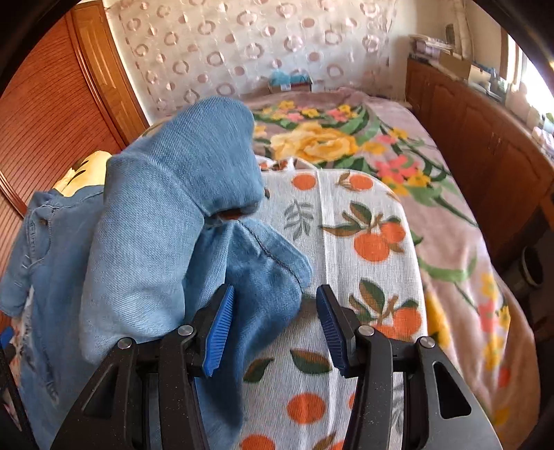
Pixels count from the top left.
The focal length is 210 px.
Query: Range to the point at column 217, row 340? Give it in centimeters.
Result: 8.4 cm.
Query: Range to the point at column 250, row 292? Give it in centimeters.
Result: 12.5 cm.
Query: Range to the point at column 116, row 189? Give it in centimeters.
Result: 7.2 cm.
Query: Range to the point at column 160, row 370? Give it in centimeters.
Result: 5.5 cm.
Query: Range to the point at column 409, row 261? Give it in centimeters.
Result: 14.8 cm.
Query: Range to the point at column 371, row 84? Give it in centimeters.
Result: 128.5 cm.
